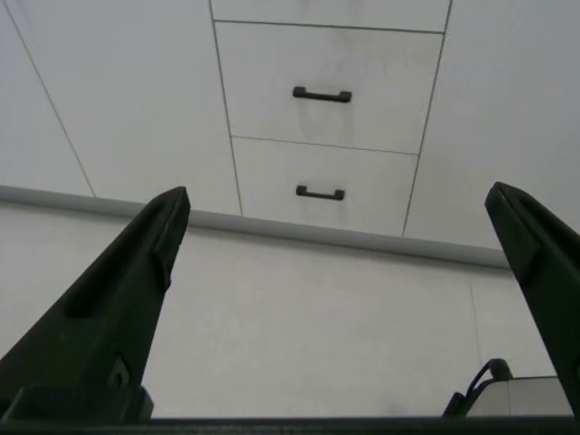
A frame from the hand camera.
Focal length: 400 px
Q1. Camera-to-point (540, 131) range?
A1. ~644 millimeters

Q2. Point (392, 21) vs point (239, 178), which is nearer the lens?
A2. point (392, 21)

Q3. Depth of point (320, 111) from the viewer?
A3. ~722 millimeters

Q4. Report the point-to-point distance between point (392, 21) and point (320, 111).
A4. ~192 millimeters

